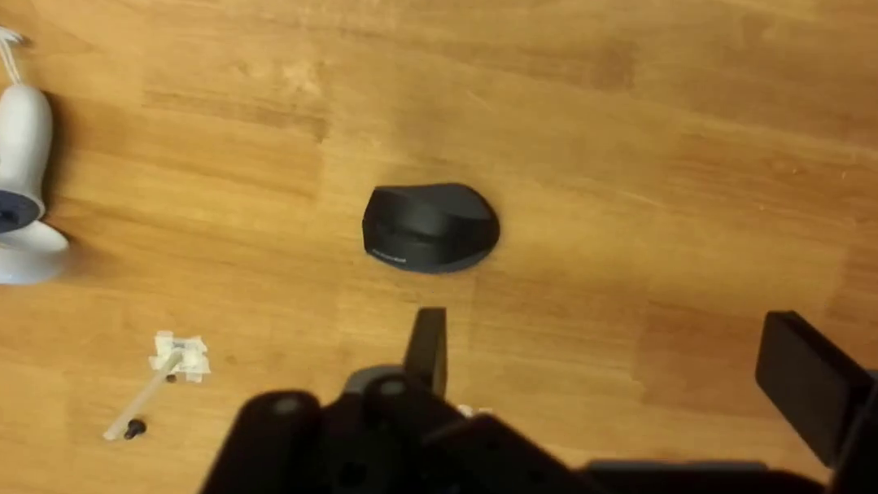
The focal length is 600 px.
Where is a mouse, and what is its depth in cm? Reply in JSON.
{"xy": [430, 222], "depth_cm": 43.3}
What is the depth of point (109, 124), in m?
0.439
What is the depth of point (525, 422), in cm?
52.6
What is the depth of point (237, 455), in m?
0.095
